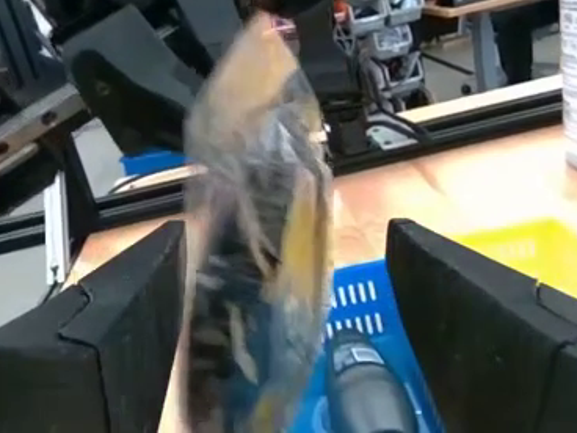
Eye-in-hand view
Moving the blue basket near (364, 308) toward the yellow basket near (538, 247): is that a move to the left or to the right in this view?
A) right
B) left
=> A
Based on this camera view, which vertical direction (down or up) decreases the gripper's distance from the yellow basket near (538, 247)?
A) up
B) down
=> B
